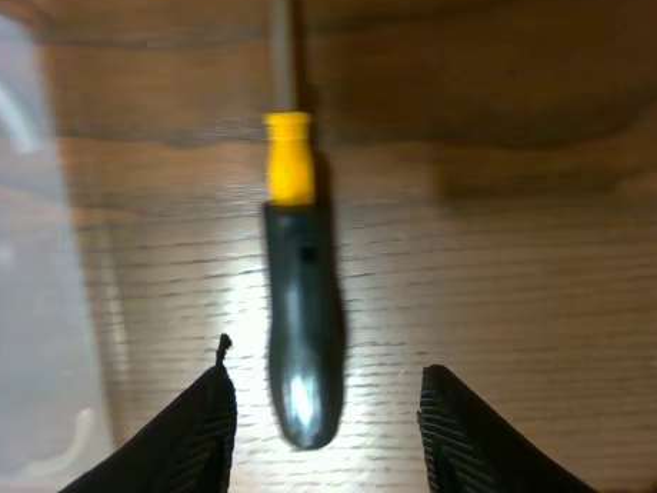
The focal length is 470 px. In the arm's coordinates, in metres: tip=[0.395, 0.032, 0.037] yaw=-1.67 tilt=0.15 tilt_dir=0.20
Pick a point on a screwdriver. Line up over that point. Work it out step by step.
Screwdriver: at (306, 326)
Where the gripper would land: (332, 320)
Gap right in the picture ≈ -0.007 m
Gap up in the picture ≈ -0.001 m
Picture right, in the arm's axes = (cos(yaw), sin(yaw)) = (cos(-1.67), sin(-1.67)) = (-0.099, -0.995)
Picture up, in the arm's axes = (-sin(yaw), cos(yaw)) = (0.995, -0.099)
Move = gap right * picture right + gap up * picture up = -0.007 * (-0.099, -0.995) + (-0.001) * (0.995, -0.099) = (0.000, 0.007) m
Target = tip + move = (0.395, 0.032) + (0.000, 0.007) = (0.395, 0.039) m
Distance to move = sqrt(0.000^2 + 0.007^2) = 0.007 m
Lined up to begin with (within 0.02 m)? 0.007 < 0.02, so yes
